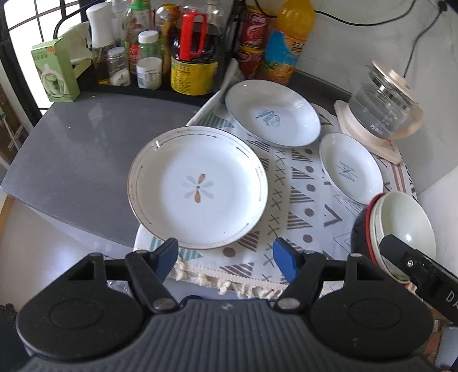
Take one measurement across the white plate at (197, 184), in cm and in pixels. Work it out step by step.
Physical size ≈ 20.2 cm
Edge pixels: (127, 185), (267, 190)
Apparent size = √((267 - 127)² + (190 - 185)²) = 140 px
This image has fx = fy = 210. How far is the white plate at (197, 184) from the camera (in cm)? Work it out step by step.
Depth = focal length · physical size / apparent size = 210 · 20.2 / 140 = 30.3 cm
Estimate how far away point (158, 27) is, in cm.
30.9
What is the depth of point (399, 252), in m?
0.138
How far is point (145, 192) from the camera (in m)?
0.295
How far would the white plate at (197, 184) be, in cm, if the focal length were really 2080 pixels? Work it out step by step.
Depth = focal length · physical size / apparent size = 2080 · 20.2 / 140 = 300.1 cm
